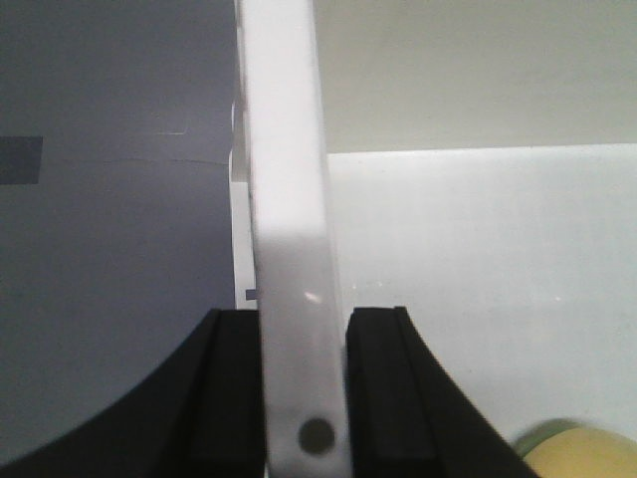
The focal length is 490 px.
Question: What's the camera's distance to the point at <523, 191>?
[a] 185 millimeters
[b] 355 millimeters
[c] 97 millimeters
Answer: b

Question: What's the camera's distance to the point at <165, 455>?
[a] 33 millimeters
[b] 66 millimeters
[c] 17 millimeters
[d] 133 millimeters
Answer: b

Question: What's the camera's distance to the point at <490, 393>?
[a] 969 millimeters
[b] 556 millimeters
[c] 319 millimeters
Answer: c

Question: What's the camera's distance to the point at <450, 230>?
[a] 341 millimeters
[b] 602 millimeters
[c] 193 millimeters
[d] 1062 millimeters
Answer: a

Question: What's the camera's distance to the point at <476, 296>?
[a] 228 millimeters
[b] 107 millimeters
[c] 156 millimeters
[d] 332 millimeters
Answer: d

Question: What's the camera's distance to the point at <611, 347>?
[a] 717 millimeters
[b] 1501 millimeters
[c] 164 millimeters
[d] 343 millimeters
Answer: d

